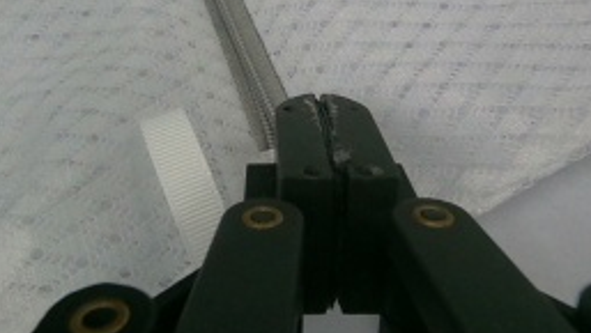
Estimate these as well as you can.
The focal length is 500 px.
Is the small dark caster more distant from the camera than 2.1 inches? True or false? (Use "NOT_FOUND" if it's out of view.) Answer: NOT_FOUND
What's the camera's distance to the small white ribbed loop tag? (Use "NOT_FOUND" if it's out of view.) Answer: roughly 3 inches
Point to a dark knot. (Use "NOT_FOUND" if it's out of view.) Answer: NOT_FOUND
